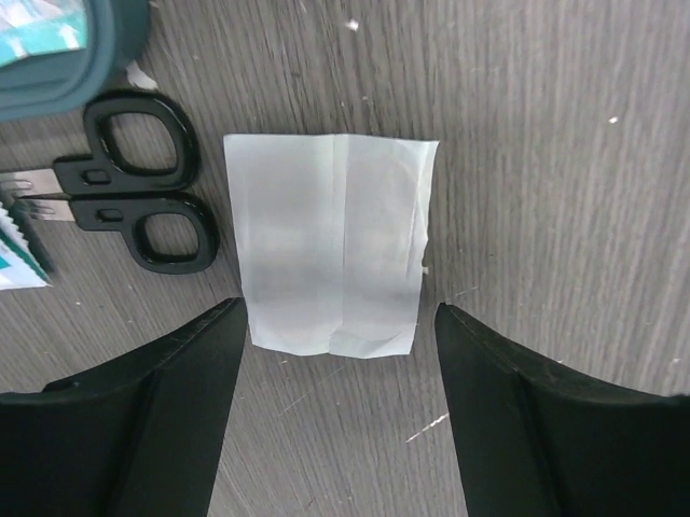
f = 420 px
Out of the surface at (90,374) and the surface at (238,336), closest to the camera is the surface at (90,374).
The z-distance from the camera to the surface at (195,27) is 11.3cm.
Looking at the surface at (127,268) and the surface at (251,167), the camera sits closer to the surface at (251,167).
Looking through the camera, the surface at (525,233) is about 13.9cm away.
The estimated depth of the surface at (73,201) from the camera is 13.7cm.
